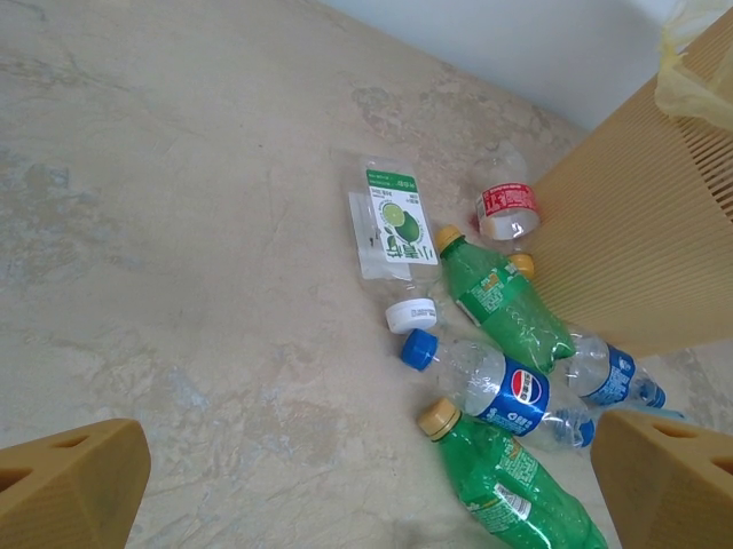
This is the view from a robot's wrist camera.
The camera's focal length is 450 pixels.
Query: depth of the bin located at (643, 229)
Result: The bin located at (643, 229) appears at a camera distance of 363mm.
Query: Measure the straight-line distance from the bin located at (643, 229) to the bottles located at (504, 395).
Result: From the bin located at (643, 229) to the bottles located at (504, 395) it is 179mm.
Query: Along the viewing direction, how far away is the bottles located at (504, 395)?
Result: In this image, the depth of the bottles located at (504, 395) is roughly 338mm.
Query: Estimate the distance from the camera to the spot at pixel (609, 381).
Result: Measured from the camera, the spot at pixel (609, 381) is 421mm away.
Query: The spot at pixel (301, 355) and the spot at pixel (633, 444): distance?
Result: The spot at pixel (301, 355) and the spot at pixel (633, 444) sit about 272mm from each other.
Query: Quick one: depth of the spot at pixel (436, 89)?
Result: The camera is separated from the spot at pixel (436, 89) by 582mm.
